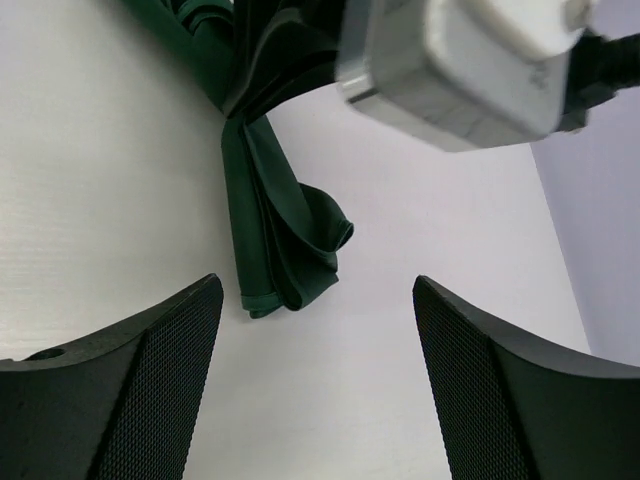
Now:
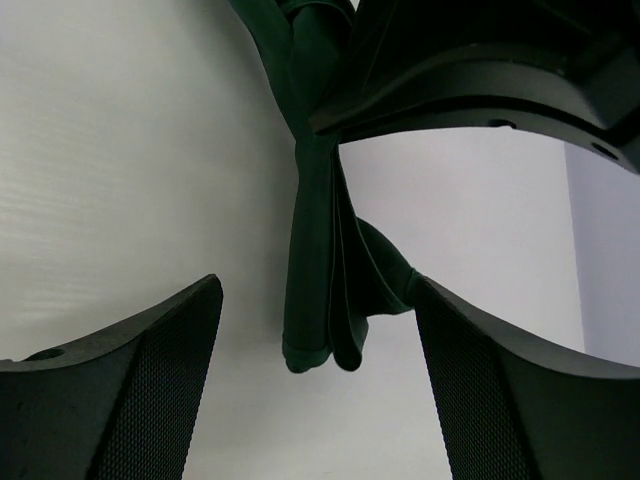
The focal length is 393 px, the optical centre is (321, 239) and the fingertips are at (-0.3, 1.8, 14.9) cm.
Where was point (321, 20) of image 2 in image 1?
[215, 29]
